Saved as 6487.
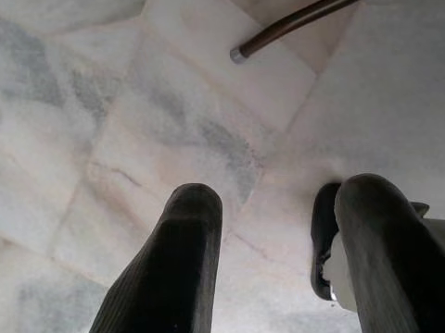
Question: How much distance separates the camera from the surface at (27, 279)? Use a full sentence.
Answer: Looking through the camera, the surface at (27, 279) is about 28.3 inches away.

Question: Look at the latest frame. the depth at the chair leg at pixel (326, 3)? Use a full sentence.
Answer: The chair leg at pixel (326, 3) sits 19.6 inches from the camera.

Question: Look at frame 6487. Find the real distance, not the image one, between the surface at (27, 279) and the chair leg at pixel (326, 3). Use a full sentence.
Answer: Between the surface at (27, 279) and the chair leg at pixel (326, 3), the distance is 27.3 inches.

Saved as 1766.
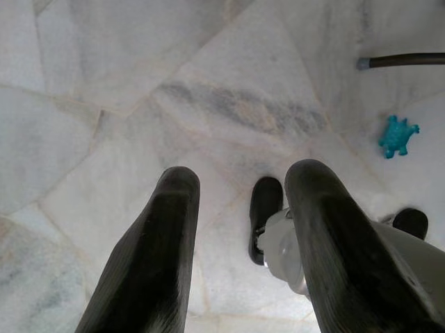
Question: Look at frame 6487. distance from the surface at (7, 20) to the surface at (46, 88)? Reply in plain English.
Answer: Straight-line distance, the surface at (7, 20) to the surface at (46, 88): 5.3 inches.

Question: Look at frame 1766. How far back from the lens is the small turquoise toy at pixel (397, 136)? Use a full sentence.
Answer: In camera coordinates, the small turquoise toy at pixel (397, 136) has a depth of 24.2 inches.

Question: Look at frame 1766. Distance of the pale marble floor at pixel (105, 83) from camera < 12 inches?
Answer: no

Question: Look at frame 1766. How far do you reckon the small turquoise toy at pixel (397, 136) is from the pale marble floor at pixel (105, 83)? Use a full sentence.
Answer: Between the small turquoise toy at pixel (397, 136) and the pale marble floor at pixel (105, 83), the distance is 26.4 inches.

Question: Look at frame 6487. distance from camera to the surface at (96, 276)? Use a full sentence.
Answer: The camera's distance to the surface at (96, 276) comes out to 27.4 inches.

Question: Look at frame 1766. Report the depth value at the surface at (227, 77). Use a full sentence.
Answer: Along the camera's viewing axis, the surface at (227, 77) is 25.3 inches out.

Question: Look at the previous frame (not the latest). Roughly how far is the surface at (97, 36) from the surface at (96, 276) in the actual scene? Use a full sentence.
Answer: Taking depth into account, the surface at (97, 36) and the surface at (96, 276) are 16.7 inches apart.

